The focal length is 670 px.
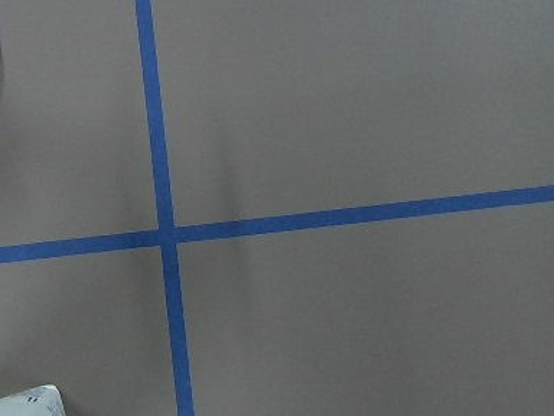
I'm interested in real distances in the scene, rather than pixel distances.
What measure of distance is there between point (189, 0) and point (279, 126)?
0.10 meters

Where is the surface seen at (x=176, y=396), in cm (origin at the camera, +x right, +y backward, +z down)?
(-6.1, -40.6, 11.4)

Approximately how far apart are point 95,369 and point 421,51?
0.29 metres

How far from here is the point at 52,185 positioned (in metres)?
0.40

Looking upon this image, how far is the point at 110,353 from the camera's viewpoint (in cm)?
40.2

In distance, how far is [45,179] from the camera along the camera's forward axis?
0.40 metres

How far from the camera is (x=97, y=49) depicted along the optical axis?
413 mm

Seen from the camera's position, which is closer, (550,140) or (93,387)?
(93,387)

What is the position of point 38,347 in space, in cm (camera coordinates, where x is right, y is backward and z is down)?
(-14.4, -39.6, 8.4)

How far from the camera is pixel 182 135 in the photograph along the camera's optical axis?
41.7 centimetres

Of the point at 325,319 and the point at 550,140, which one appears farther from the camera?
the point at 550,140

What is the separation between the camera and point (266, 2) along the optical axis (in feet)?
1.41

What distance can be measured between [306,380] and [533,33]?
0.876 ft

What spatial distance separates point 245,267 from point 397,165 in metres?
0.12

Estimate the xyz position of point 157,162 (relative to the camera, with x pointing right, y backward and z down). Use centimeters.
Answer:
(-7.4, -41.3, -2.8)

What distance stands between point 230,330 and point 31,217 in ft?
0.46

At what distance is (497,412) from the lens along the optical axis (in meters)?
0.43

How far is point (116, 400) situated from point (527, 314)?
25.9cm

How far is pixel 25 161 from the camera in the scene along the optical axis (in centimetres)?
40.2

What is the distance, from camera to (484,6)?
0.45 metres
